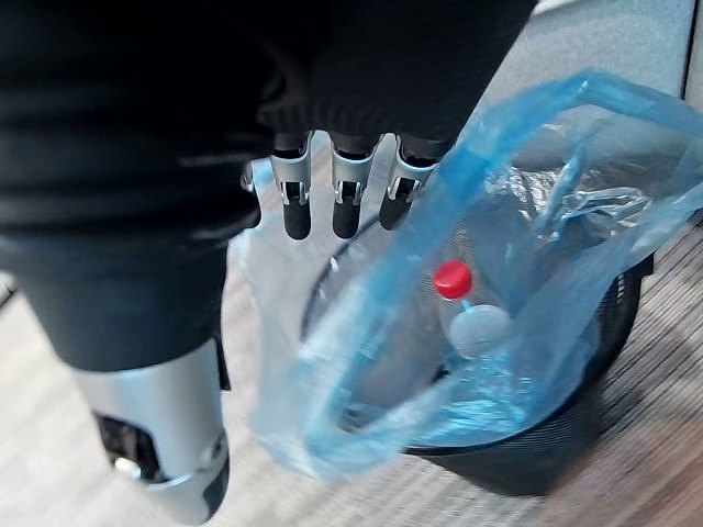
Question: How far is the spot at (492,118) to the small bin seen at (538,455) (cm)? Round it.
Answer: About 18 cm, straight-line.

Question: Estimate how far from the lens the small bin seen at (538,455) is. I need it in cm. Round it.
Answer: Approximately 18 cm.

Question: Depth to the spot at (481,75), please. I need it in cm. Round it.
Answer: It's about 7 cm away.

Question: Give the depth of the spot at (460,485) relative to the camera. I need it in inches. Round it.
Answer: Looks like 15 in.

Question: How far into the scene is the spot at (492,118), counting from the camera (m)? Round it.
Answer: The spot at (492,118) sits about 0.16 m away.

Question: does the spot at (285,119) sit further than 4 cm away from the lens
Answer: Yes.

